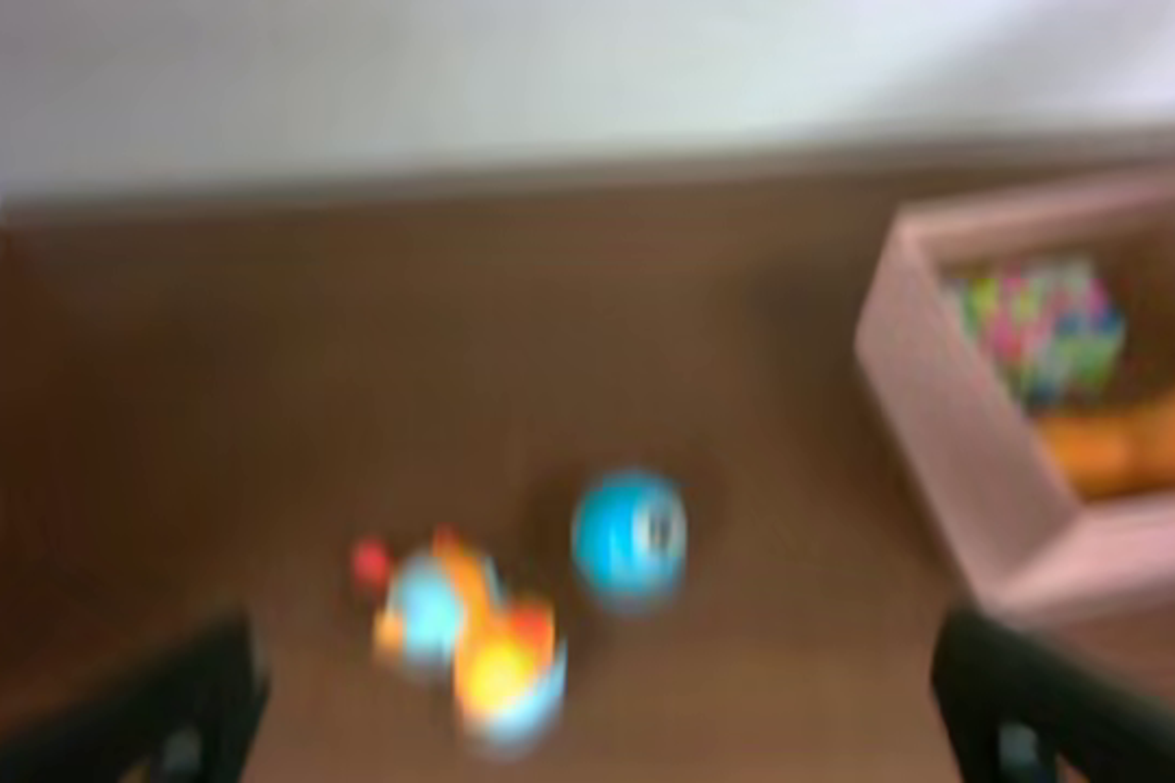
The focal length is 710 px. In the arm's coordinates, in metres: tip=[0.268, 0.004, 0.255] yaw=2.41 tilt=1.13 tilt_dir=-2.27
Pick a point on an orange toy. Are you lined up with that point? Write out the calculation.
Orange toy: at (1160, 444)
Spot straight below the gripper: below the picture
Error right in the picture ≈ 0.266 m
Error up in the picture ≈ 0.166 m
Picture right, in the arm's axes = (cos(yaw), sin(yaw)) = (cos(2.41), sin(2.41)) = (-0.744, 0.668)
Picture up, in the arm's axes = (-sin(yaw), cos(yaw)) = (-0.668, -0.744)
Move = error right × picture right + error up × picture up = 0.266 × (-0.744, 0.668) + 0.166 × (-0.668, -0.744) = (-0.309, 0.054) m
Target = tip + move = (0.268, 0.004) + (-0.309, 0.054) = (-0.041, 0.058) m
Length of the move = √((-0.309)² + 0.054²) = 0.314 m
Lined up (within 0.02 m)? 0.314 ≥ 0.02, so no
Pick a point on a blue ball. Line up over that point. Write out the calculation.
Blue ball: at (629, 520)
Spot straight below the gripper: below the picture
Error right in the picture ≈ 0.000 m
Error up in the picture ≈ 0.129 m
Picture right, in the arm's axes = (cos(yaw), sin(yaw)) = (cos(2.41), sin(2.41)) = (-0.744, 0.668)
Picture up, in the arm's axes = (-sin(yaw), cos(yaw)) = (-0.668, -0.744)
Move = error right × picture right + error up × picture up = 0.000 × (-0.744, 0.668) + 0.129 × (-0.668, -0.744) = (-0.086, -0.096) m
Target = tip + move = (0.268, 0.004) + (-0.086, -0.096) = (0.182, -0.092) m
Length of the move = √((-0.086)² + (-0.096)²) = 0.129 m
Lined up to begin with (within 0.02 m)? 0.129 ≥ 0.02, so no
